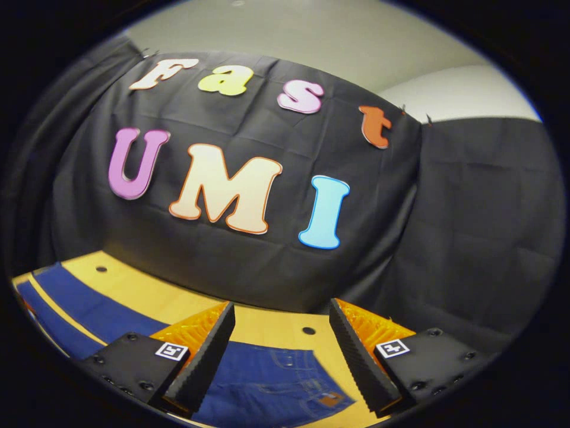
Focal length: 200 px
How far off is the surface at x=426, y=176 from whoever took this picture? The camera is separated from the surface at x=426, y=176 by 79.1 cm.
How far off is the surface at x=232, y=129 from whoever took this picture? The camera is separated from the surface at x=232, y=129 by 67.0 cm.
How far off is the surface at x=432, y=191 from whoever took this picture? The camera is separated from the surface at x=432, y=191 by 73.3 cm.
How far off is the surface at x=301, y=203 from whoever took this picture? The camera is separated from the surface at x=301, y=203 by 69.8 cm.
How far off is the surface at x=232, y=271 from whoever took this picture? The camera is separated from the surface at x=232, y=271 by 65.3 cm.
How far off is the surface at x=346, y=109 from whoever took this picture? The camera is separated from the surface at x=346, y=109 by 78.5 cm.
